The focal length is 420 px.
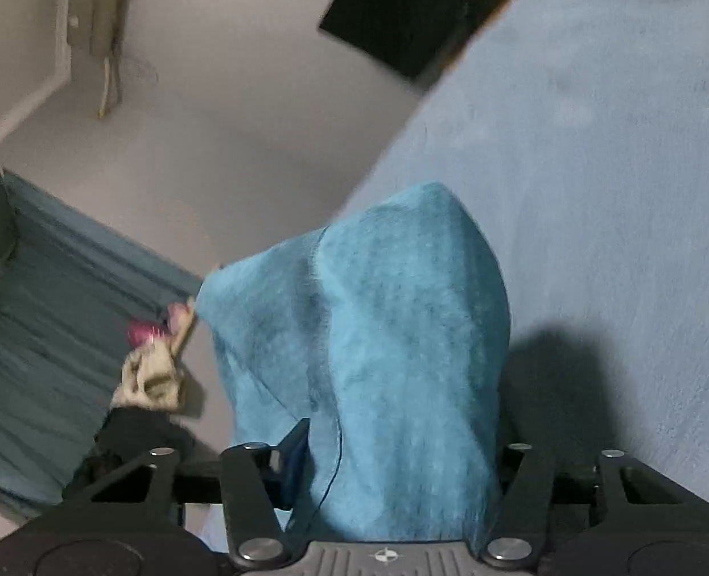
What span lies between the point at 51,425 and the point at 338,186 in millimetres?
2256

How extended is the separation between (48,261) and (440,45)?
2602mm

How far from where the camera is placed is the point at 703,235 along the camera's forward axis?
152mm

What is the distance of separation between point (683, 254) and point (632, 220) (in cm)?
4.1

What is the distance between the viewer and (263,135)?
2.155 metres

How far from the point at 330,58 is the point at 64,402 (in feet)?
7.860

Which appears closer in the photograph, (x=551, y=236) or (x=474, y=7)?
(x=551, y=236)

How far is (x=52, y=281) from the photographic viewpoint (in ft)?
7.361

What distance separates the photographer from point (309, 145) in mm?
2117

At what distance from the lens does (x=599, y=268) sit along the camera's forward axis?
0.213 m

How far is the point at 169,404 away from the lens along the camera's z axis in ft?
6.284

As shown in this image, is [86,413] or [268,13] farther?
[86,413]

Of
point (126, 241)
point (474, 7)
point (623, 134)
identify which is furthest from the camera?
point (126, 241)

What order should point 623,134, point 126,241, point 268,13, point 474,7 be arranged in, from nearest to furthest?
point 623,134, point 474,7, point 268,13, point 126,241

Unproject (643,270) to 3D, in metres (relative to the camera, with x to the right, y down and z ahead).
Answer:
(0.149, -0.012, 0.182)

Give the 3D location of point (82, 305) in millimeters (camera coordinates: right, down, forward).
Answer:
(-1725, 74, 2267)

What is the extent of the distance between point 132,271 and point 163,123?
0.918 metres

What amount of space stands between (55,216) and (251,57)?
1.526 metres

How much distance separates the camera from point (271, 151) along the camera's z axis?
7.323 ft

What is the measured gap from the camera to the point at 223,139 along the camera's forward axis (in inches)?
88.94

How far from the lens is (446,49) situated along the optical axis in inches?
52.96

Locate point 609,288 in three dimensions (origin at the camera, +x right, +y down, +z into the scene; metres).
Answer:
(0.139, -0.002, 0.201)

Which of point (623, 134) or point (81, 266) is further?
point (81, 266)
